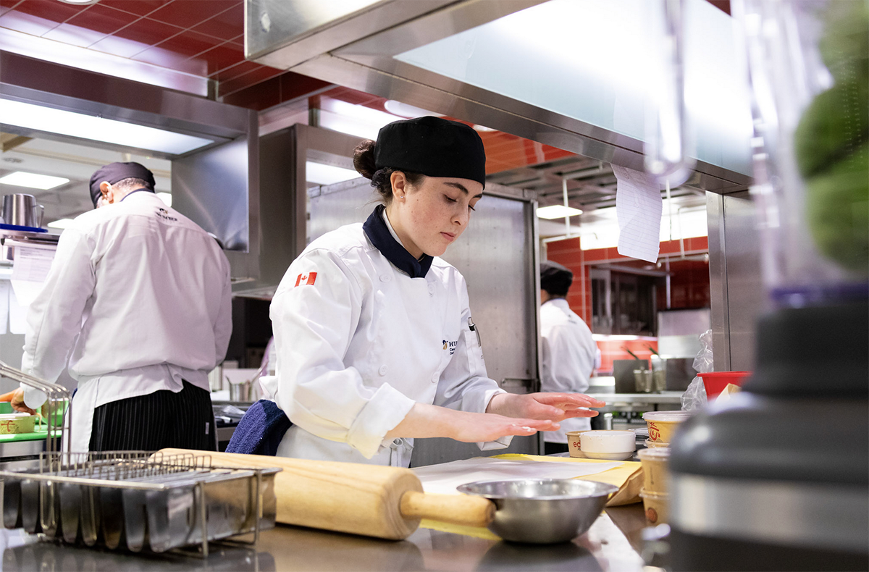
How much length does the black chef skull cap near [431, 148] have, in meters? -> 0.19 m
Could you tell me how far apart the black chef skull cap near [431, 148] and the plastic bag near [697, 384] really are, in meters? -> 0.77 m
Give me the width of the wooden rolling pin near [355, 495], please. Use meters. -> 0.09 m
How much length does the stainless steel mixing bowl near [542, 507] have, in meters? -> 0.18 m
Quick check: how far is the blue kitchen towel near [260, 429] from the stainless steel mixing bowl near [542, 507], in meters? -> 0.73 m
